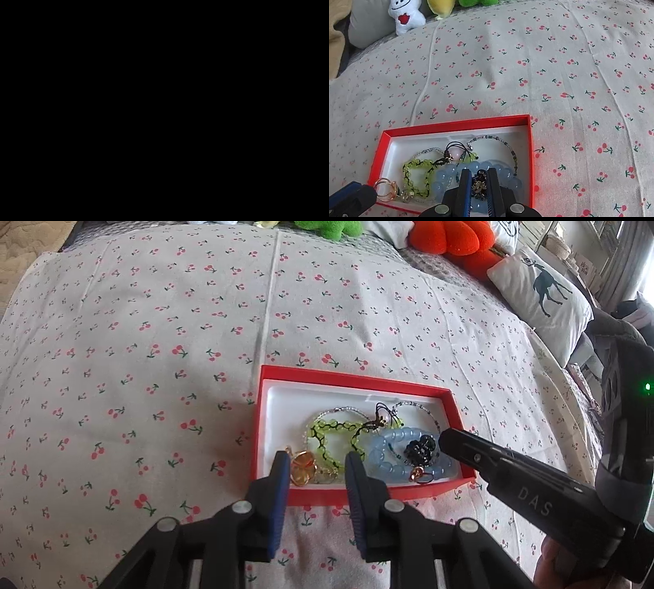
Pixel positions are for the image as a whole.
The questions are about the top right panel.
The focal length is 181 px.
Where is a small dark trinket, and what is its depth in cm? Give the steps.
Pixel: (478, 185)
Edges: (479, 169), (479, 199)
Size in pixels = 199 − 169 = 30 px
Real size ≈ 2.5 cm
Distance = focal length × real size / size in pixels = 181 × 2.5 / 30 = 15.1 cm
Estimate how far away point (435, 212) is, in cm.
7.6
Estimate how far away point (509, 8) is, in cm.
31.9
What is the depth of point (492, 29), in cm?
29.8
